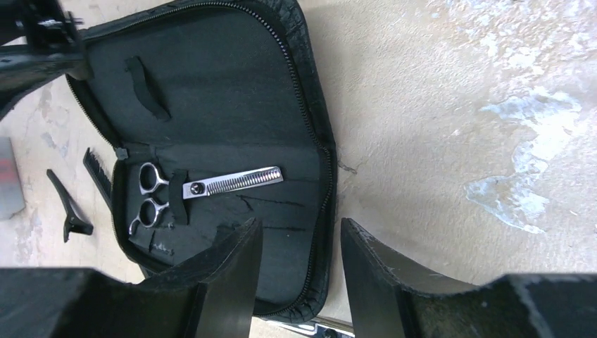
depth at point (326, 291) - 17.2 cm
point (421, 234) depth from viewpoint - 15.3 cm
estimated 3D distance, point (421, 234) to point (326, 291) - 6.1 cm
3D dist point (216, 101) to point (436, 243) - 14.8 cm
